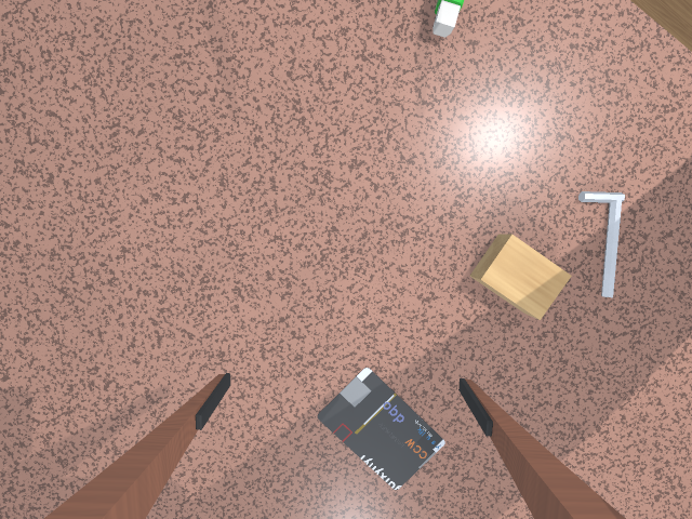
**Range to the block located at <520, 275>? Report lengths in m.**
0.236 m

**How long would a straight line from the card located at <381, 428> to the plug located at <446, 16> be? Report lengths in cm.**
28.8 cm

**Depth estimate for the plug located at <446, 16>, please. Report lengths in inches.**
8.8 in

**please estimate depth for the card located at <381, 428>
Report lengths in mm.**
261 mm

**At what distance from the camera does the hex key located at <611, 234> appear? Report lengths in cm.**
25.0 cm

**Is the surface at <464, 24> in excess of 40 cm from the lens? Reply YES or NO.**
NO

